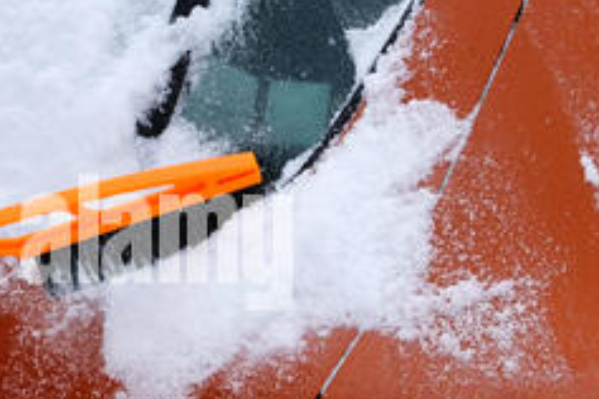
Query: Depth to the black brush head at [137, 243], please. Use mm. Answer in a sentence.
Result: The distance between the lens and the black brush head at [137, 243] is 989 millimeters.
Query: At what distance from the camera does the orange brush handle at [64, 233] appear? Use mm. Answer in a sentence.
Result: The camera sees the orange brush handle at [64, 233] at a depth of 984 millimeters.
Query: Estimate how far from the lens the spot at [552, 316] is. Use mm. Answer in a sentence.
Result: The estimated depth of the spot at [552, 316] from the camera is 936 millimeters.
